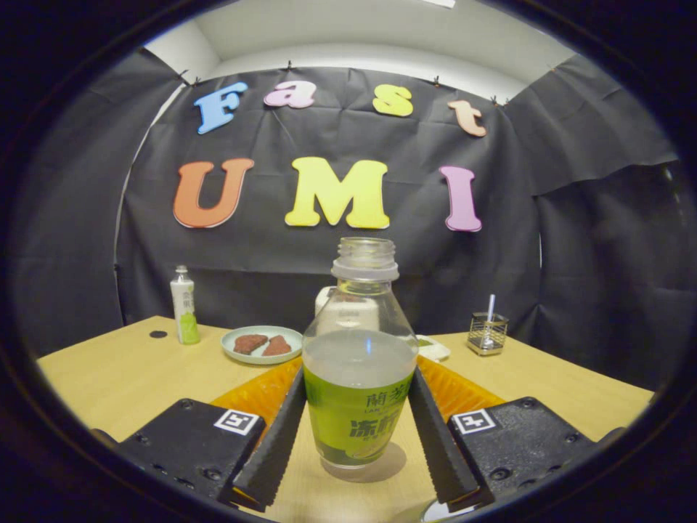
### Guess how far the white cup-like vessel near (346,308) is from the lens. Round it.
0.11m

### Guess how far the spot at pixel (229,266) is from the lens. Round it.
0.67m

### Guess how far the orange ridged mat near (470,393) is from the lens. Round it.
0.08m

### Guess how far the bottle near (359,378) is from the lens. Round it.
0.09m

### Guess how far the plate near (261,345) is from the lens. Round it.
0.50m

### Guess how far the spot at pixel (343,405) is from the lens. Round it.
0.09m

